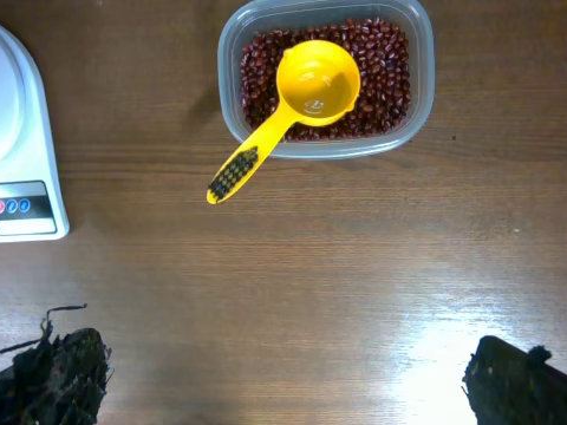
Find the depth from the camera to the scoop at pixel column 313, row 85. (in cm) 30.3
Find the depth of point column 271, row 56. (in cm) 31.4
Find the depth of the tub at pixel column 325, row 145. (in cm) 29.5
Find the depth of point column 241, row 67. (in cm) 31.2
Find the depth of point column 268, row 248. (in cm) 38.7
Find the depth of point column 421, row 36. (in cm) 27.7
